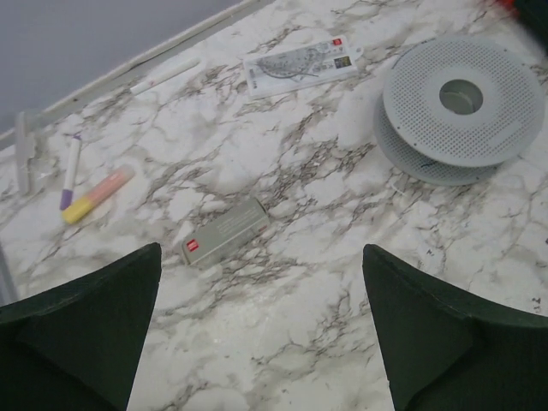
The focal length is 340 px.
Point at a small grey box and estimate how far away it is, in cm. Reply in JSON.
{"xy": [224, 231], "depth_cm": 41.7}
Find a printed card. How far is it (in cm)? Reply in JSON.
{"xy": [300, 63], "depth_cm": 54.5}
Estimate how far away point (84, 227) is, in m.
0.494
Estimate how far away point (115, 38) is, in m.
0.538
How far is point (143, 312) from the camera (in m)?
0.127
